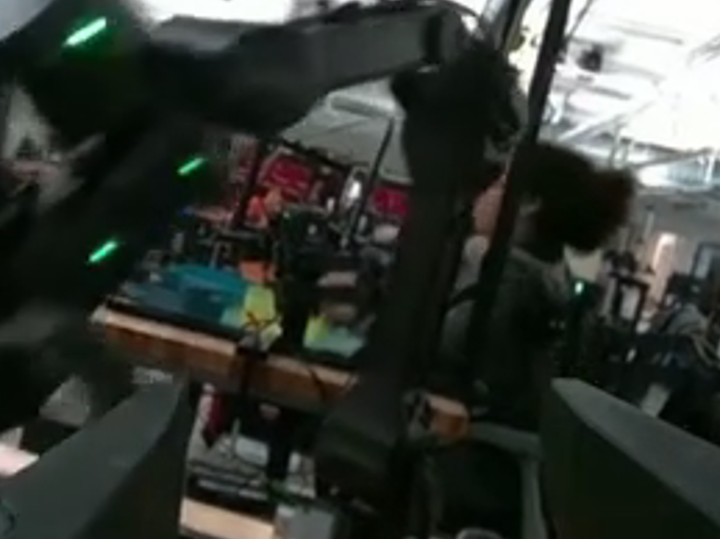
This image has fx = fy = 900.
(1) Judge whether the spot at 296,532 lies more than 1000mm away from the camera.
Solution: No.
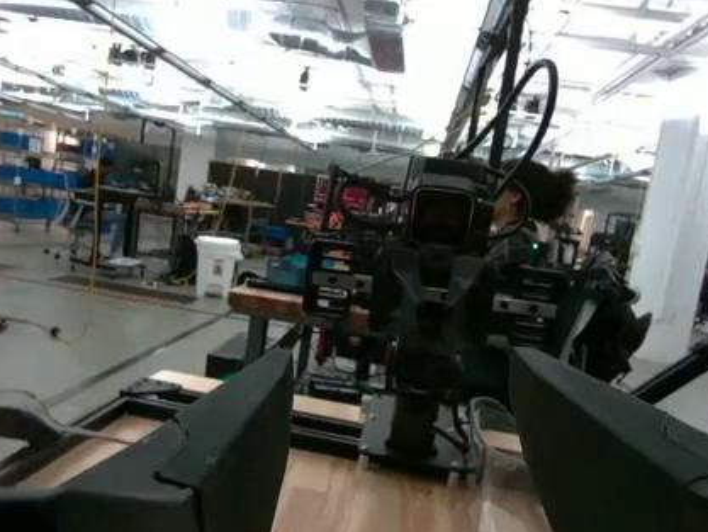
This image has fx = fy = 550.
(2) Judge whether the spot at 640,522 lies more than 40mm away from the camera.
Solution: Yes.
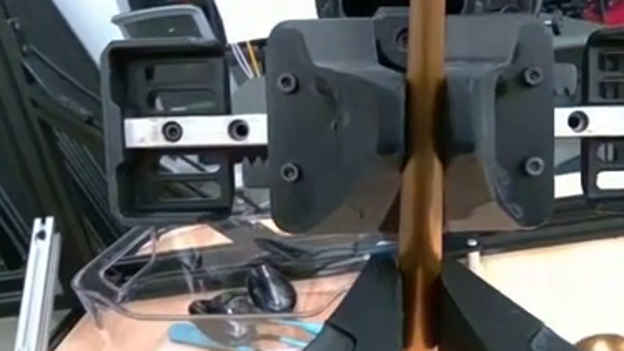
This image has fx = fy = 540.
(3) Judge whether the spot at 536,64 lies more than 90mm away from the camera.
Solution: Yes.
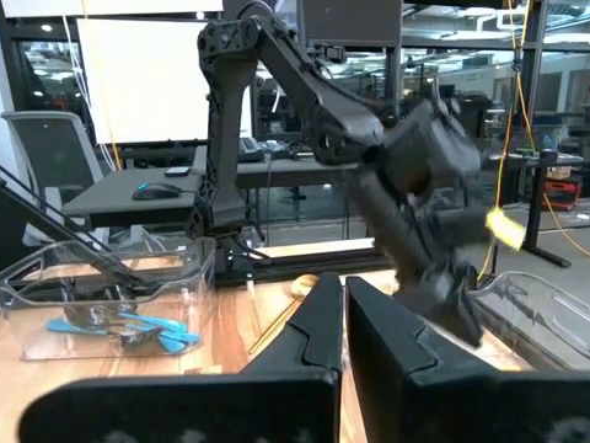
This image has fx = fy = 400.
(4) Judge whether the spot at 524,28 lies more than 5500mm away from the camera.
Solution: No.
